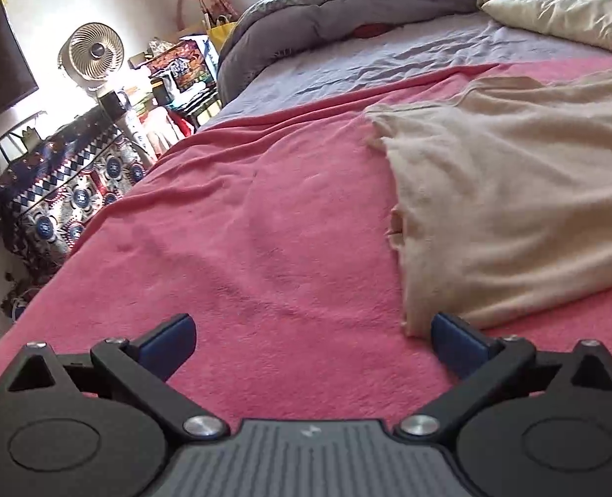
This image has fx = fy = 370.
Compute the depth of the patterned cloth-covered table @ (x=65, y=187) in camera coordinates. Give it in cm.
111.1 centimetres from the camera.
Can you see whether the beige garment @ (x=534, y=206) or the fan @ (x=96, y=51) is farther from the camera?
the fan
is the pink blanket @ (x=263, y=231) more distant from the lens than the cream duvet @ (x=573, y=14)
no
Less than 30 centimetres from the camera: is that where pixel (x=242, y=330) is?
yes
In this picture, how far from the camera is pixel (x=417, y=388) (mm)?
Its depth is about 124 millimetres.
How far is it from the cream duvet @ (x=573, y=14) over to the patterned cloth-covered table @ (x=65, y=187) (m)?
Just about 1.497 metres.
